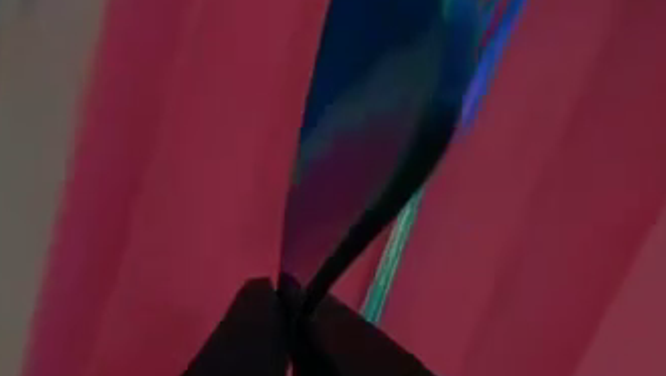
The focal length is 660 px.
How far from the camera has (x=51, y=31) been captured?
0.705ft

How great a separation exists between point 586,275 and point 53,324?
19.5 centimetres

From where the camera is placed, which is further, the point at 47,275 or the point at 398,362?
the point at 47,275

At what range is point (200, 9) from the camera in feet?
0.696

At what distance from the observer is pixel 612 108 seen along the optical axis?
0.736 feet

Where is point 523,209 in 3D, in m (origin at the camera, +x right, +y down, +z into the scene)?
(0.063, 0.007, 0.232)

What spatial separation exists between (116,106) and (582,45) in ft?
0.503

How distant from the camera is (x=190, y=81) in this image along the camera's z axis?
0.218 metres

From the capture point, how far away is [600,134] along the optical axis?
0.743 ft

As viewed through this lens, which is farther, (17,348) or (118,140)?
(17,348)

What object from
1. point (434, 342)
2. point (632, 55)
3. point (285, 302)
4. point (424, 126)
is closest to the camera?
point (424, 126)

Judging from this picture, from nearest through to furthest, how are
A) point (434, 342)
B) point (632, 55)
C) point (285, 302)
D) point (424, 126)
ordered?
point (424, 126)
point (285, 302)
point (632, 55)
point (434, 342)

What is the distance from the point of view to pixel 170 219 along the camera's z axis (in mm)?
229

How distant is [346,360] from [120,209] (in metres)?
0.170

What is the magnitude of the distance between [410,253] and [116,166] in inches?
4.27

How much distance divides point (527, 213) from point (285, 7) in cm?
10.7

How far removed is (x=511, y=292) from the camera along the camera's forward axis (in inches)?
9.42

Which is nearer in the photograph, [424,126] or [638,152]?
[424,126]

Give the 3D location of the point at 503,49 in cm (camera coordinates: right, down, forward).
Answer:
(5.3, -4.4, 21.8)

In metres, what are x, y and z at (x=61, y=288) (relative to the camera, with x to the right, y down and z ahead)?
(-0.103, 0.038, 0.235)

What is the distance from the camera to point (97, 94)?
0.219 metres

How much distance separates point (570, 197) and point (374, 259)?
0.223ft

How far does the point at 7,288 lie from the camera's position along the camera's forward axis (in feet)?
0.781
